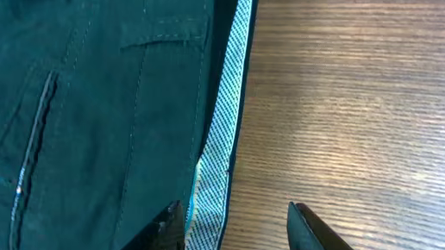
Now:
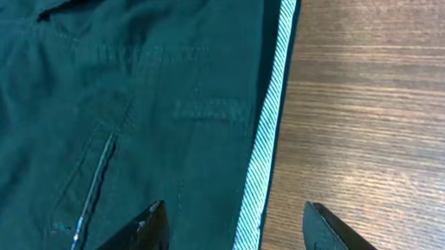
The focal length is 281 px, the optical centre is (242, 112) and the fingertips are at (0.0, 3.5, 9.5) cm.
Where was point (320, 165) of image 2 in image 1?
[289, 95]
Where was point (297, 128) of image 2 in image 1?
[263, 56]
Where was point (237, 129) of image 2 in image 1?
[192, 50]
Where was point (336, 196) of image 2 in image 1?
[307, 127]
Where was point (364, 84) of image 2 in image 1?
[335, 2]
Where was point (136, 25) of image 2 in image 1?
out of view
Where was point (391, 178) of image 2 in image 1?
[366, 104]
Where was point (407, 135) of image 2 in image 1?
[382, 57]
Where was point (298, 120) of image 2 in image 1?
[264, 47]
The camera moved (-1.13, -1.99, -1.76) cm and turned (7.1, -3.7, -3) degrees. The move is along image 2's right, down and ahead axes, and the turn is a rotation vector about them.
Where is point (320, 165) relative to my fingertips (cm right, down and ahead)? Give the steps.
In image 1: (289, 95)
Lens distortion: small
Without the rotation = (289, 95) rotated by (-7.1, 3.7, 3) degrees = (308, 133)
Shift in y = 133 - 165 = -32 px
Pixels from centre = 133 - 112 = 21 px
Depth = (focal length · move down - pixels from centre · move ahead) / shift = (281 · (-1.99) - 21 · (-1.76)) / (-32) = (-559.19 - (-36.96)) / (-32) = -522.23 / (-32) = 16.3 cm
Right of the camera = (x - centre x) · depth / focal length = (320 - 242) · 16.3 / 281 = 4.5 cm
Down from the camera = (y - centre y) · depth / focal length = (165 - 112) · 16.3 / 281 = 3.1 cm
From the fingertips = (right, down, depth) - fingertips = (4.5, 3.1, 16.3) - (0.0, 3.5, 9.5) = (4.5, -0.4, 6.8) cm
If I closed now, would that point be between the fingertips? no
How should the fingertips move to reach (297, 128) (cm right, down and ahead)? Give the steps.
In image 1: (263, 56)
Lens distortion: small
Without the rotation = (263, 56) rotated by (-7.1, 3.7, 3) degrees = (283, 93)
Shift in y = 93 - 128 = -35 px
Pixels from centre = 93 - 112 = -19 px
Depth = (focal length · move down - pixels from centre · move ahead) / shift = (281 · (-1.99) - (-19) · (-1.76)) / (-35) = (-559.19 - 33.44) / (-35) = -592.63 / (-35) = 16.9 cm
Right of the camera = (x - centre x) · depth / focal length = (297 - 242) · 16.9 / 281 = 3.3 cm
Down from the camera = (y - centre y) · depth / focal length = (128 - 112) · 16.9 / 281 = 1.0 cm
From the fingertips = (right, down, depth) - fingertips = (3.3, 1.0, 16.9) - (0.0, 3.5, 9.5) = (3.3, -2.5, 7.4) cm
If I closed now, would that point be between the fingertips? no
